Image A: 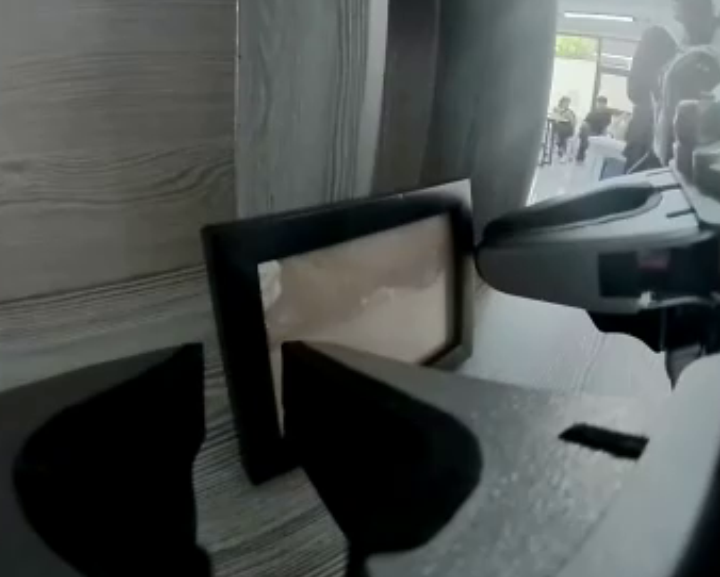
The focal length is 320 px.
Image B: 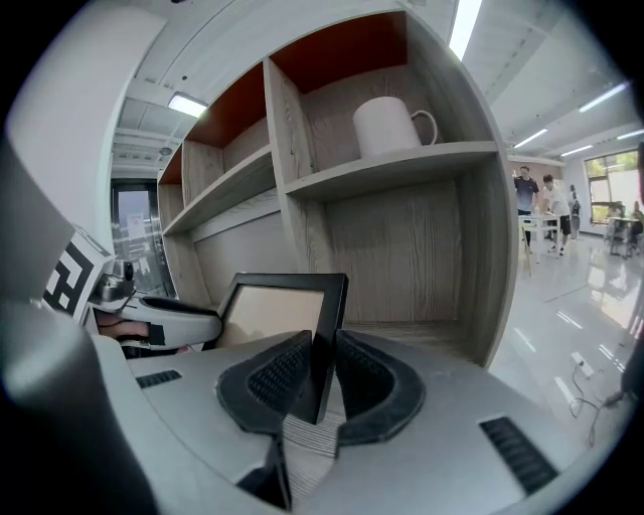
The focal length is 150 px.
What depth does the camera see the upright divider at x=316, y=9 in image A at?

About 117 mm.

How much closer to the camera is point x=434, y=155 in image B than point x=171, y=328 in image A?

82 mm.

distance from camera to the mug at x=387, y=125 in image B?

About 141 mm.

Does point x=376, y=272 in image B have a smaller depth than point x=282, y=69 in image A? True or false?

False.

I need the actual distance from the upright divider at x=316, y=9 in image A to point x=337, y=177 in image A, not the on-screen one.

About 85 mm.

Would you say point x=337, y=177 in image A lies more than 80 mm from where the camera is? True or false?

True.

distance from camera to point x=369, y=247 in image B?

About 281 mm.

